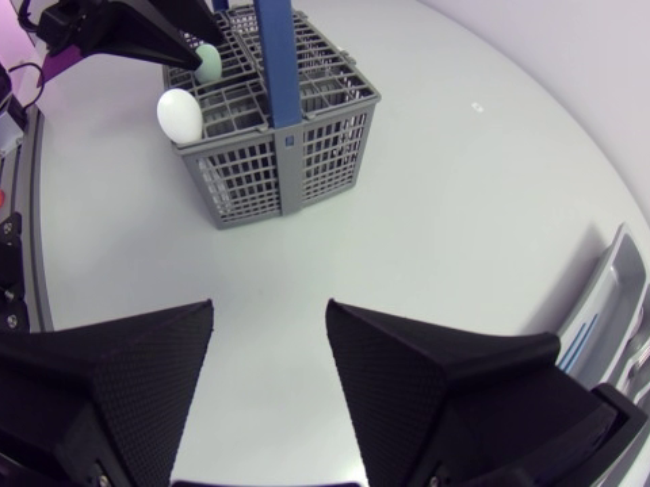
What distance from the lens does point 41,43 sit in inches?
20.32

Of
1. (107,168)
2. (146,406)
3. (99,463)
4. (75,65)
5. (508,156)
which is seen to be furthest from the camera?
(75,65)

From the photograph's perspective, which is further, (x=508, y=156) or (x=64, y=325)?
(x=508, y=156)

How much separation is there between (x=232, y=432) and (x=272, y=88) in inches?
9.90

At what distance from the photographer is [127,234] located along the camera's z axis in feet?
0.889

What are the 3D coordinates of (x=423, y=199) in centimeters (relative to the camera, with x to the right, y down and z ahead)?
(10.5, -4.5, 31.2)

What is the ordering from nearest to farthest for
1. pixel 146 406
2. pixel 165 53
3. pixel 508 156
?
pixel 146 406 < pixel 165 53 < pixel 508 156

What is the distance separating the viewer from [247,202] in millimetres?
254

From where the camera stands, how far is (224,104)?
18.9 centimetres

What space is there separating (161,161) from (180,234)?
10.7 centimetres

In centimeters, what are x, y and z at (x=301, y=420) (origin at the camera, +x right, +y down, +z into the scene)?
(-1.4, 14.2, 21.8)

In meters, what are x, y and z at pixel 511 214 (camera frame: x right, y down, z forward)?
(0.222, -0.030, 0.315)

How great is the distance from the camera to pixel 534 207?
1.062ft

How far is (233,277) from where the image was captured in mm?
263

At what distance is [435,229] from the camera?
29.8 cm

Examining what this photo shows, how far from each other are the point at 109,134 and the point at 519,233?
0.540 m

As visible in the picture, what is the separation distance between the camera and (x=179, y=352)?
83 mm

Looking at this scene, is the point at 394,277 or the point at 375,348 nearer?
the point at 375,348

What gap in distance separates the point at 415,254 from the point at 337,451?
7.36 inches

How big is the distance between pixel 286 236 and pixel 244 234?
4.0cm

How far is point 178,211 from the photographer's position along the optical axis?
286 mm

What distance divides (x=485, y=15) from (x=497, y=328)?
2.126 feet

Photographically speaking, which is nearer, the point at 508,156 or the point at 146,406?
the point at 146,406
